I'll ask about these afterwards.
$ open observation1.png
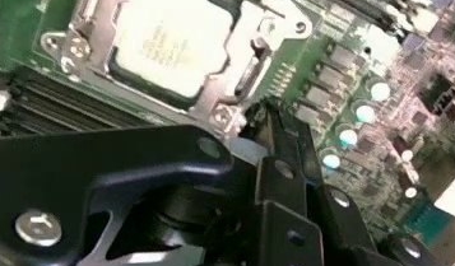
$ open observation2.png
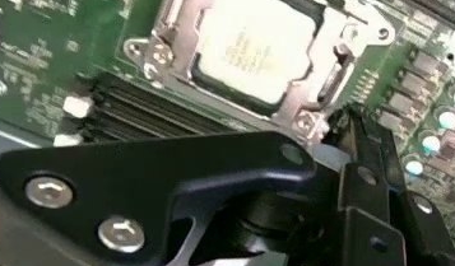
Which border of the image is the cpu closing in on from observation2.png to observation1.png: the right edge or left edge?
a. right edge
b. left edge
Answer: b
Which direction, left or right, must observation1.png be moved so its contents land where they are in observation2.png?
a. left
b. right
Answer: b
